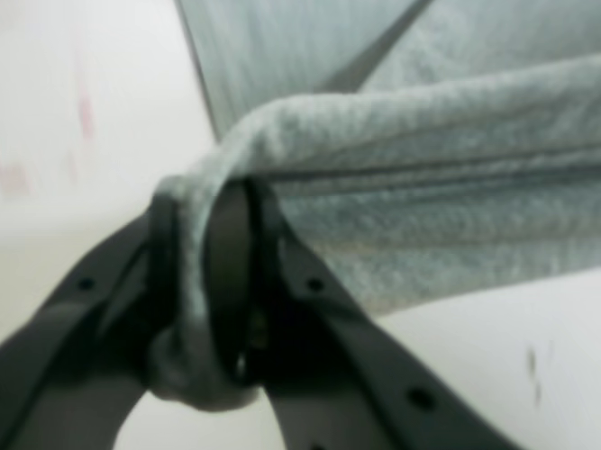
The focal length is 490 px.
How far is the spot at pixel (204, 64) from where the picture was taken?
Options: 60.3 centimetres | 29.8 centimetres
29.8 centimetres
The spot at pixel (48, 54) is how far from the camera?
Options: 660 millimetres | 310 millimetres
310 millimetres
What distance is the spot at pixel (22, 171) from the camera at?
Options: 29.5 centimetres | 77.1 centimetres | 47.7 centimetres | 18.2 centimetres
29.5 centimetres
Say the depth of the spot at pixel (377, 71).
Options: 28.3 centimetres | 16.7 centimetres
28.3 centimetres
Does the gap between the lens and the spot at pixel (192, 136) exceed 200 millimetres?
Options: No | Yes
Yes
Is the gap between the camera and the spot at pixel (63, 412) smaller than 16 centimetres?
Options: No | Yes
Yes
